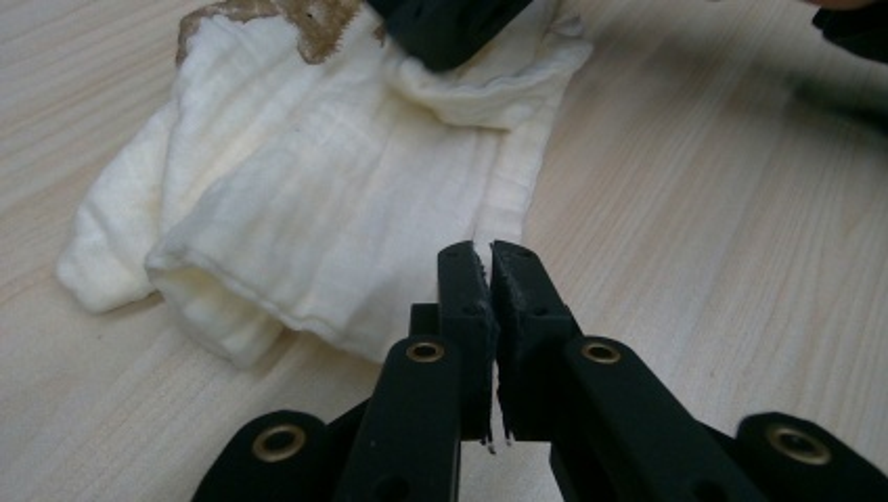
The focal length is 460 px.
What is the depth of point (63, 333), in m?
0.119
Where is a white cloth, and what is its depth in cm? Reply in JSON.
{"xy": [281, 201], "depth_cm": 11.0}
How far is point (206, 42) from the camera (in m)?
0.131
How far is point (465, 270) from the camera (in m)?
0.085
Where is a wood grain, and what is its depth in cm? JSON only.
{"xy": [706, 222], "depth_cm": 17.4}
